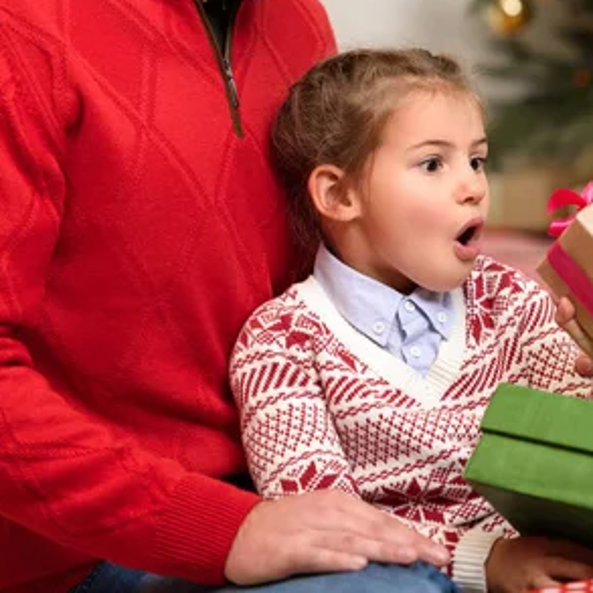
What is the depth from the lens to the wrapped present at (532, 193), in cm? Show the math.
Opposite edges: (489, 182), (573, 183)
True size across the view ≈ 22.1 cm
Apparent size = √((573 - 489)² + (183 - 182)²) = 84 px
Focal length ≈ 1590 px
Distance from the camera = focal length × true size / apparent size = 1590 × 22.1 / 84 = 418.3 cm
